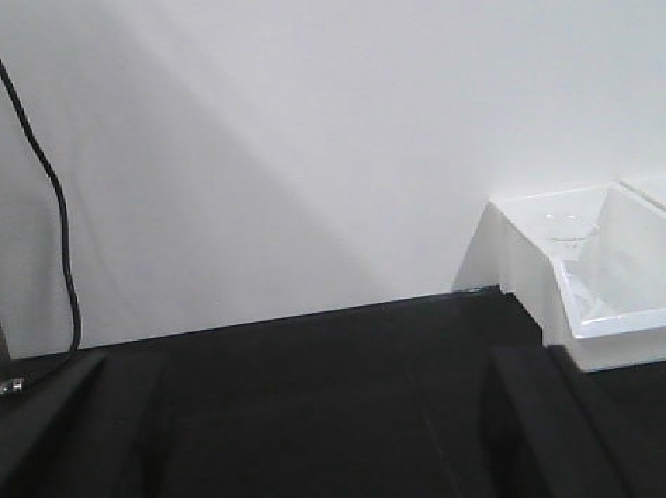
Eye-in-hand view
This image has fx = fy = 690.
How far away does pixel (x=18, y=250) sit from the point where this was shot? It's about 788 mm away.
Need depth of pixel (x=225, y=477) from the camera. Estimated at 600 mm.
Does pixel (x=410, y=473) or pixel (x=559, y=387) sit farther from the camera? It would be pixel (x=410, y=473).
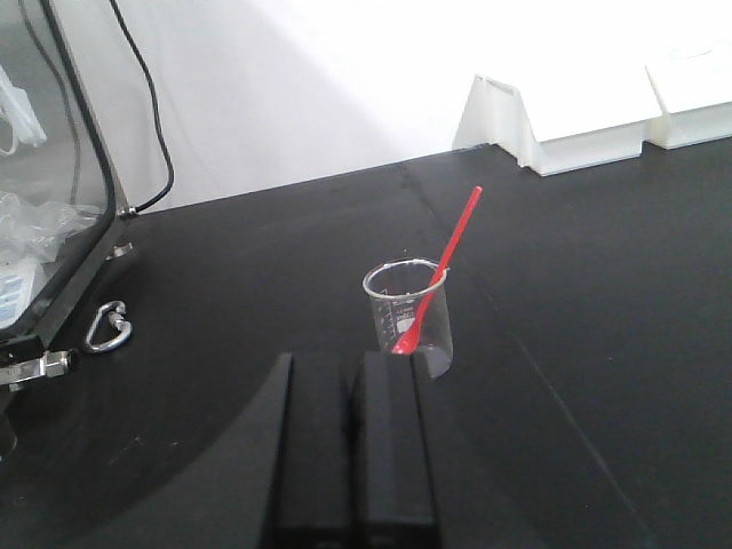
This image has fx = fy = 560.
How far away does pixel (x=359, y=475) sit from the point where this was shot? It's about 81 mm away.
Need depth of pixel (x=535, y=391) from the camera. Estimated at 371 mm.
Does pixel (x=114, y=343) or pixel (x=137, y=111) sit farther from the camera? It would be pixel (x=137, y=111).
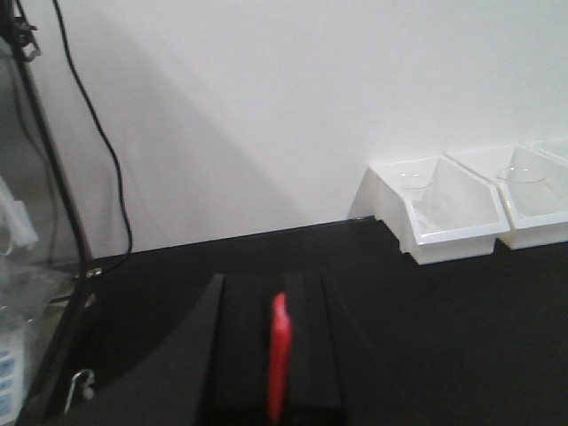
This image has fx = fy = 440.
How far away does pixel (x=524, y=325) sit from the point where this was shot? It's about 580 mm away.
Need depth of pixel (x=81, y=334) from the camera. Estimated at 675 mm.
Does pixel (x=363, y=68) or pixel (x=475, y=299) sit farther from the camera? It would be pixel (x=363, y=68).
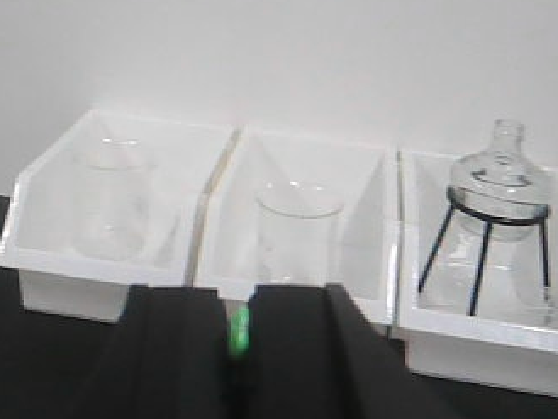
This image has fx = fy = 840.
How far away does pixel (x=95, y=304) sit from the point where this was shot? It's about 691 mm away.
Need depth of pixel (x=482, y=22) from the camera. Estimated at 769 mm.
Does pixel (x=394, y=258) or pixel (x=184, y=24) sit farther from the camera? It would be pixel (x=184, y=24).
